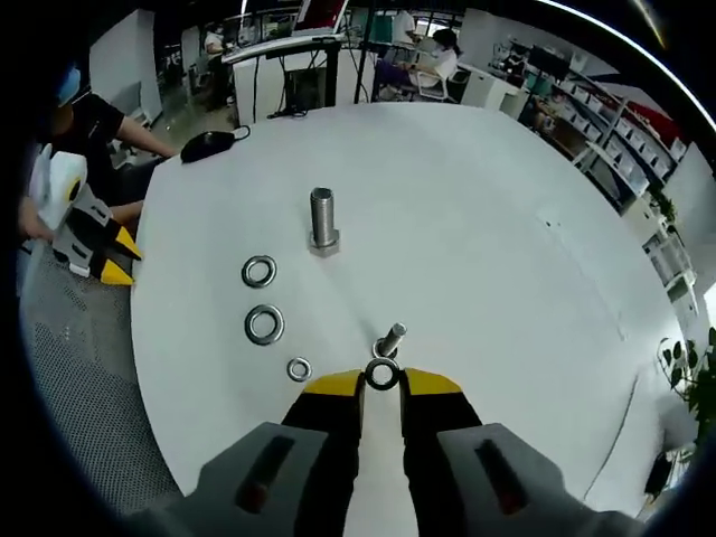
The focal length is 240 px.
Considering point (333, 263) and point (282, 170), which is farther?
point (282, 170)

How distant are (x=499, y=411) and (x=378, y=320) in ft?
0.461

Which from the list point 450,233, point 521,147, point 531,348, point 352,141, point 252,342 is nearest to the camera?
point 252,342

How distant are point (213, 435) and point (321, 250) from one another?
19.7cm

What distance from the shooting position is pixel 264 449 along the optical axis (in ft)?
0.146

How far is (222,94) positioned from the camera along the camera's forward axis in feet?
7.556

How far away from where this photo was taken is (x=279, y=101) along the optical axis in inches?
61.03

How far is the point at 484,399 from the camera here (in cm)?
16.4

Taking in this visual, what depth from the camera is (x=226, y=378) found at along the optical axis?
149 mm

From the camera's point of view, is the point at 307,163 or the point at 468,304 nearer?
the point at 468,304

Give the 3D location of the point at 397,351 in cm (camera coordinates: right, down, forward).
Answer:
(2.0, 7.0, 18.4)

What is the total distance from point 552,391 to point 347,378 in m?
0.227

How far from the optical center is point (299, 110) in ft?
1.348

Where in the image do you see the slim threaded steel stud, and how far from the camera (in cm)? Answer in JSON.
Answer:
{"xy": [389, 338], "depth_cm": 14.1}

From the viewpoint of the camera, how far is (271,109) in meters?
1.588

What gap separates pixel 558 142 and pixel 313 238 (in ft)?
17.343

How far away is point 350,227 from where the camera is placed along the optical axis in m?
0.249

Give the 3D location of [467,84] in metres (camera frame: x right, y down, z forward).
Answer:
(1.372, -2.654, 2.474)
